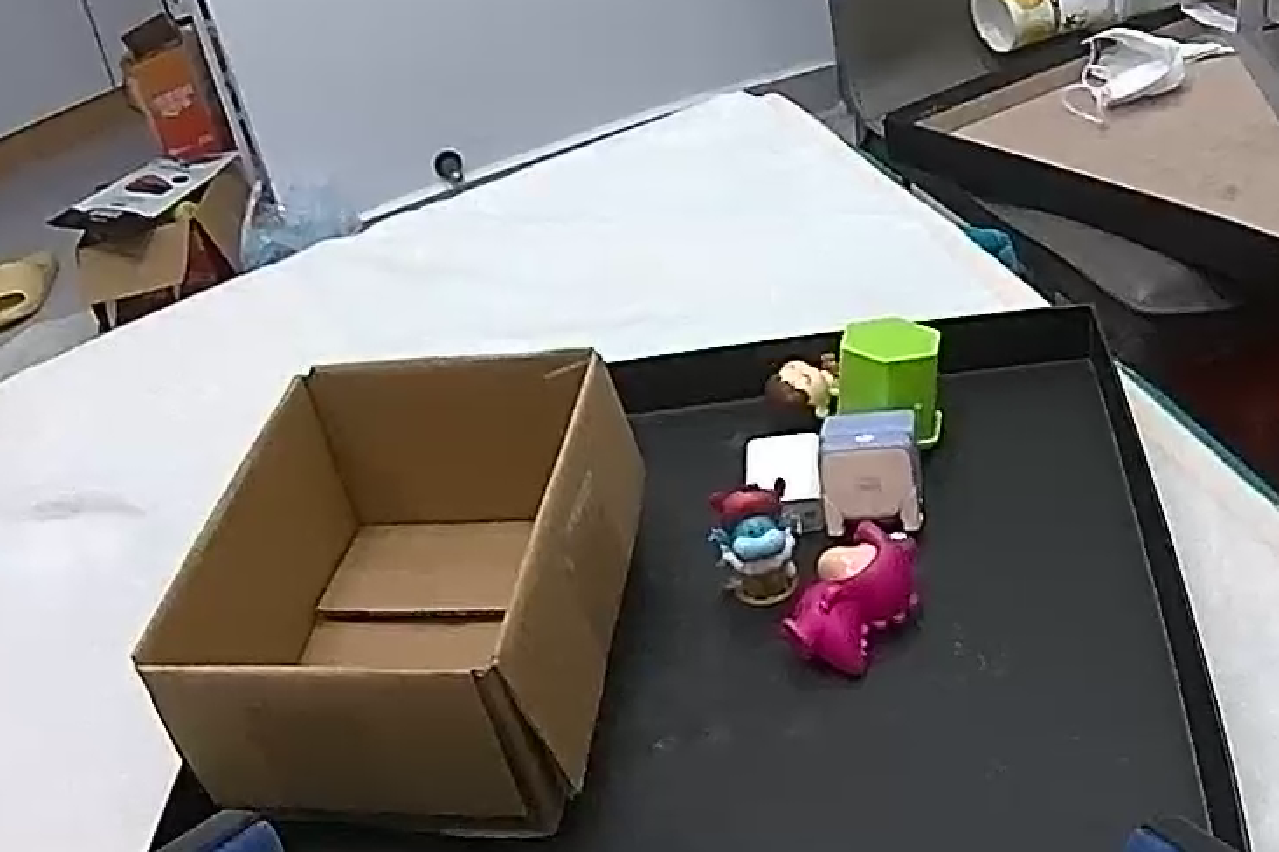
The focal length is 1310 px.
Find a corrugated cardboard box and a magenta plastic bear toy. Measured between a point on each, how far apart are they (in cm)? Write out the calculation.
Corrugated cardboard box: pixel (385, 631), depth ≈ 57.5 cm
Magenta plastic bear toy: pixel (832, 624), depth ≈ 51.2 cm
Gap in the image plane ≈ 19.4 cm
Depth gap = 57.5 - 51.2 = 6.3 cm
Total distance = sqrt(gap in the image plane^2 + depth gap^2) = sqrt(19.4^2 + 6.3^2) = 20.4 cm
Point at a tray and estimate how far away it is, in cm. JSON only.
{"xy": [773, 821], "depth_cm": 47.3}
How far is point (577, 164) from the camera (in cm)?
93.4
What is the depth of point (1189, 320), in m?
0.71
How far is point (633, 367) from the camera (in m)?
0.66
